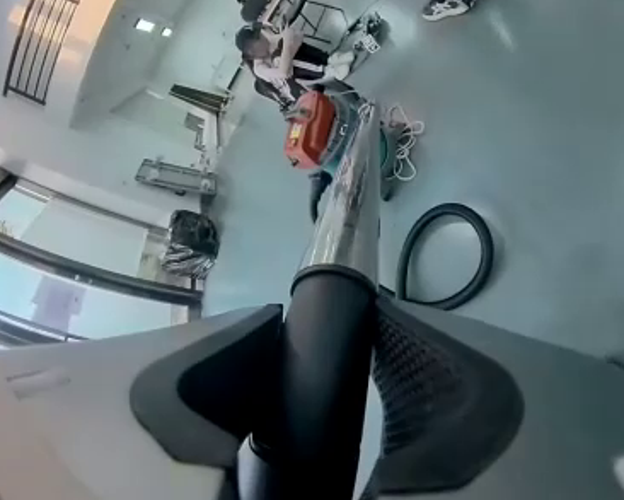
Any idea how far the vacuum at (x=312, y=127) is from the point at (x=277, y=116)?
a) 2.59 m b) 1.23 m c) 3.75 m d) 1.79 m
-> d)
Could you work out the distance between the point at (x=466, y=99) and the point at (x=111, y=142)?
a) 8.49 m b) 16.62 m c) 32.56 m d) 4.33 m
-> d)
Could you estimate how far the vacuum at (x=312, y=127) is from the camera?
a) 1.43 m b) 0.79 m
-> b)
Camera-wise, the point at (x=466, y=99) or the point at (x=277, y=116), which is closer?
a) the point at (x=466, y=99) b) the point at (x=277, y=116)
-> a)
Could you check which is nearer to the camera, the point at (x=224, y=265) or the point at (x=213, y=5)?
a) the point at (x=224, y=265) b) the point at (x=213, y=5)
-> a)
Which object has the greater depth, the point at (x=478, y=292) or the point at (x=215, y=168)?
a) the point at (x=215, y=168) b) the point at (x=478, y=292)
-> a)
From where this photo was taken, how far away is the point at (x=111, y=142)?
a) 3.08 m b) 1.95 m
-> a)
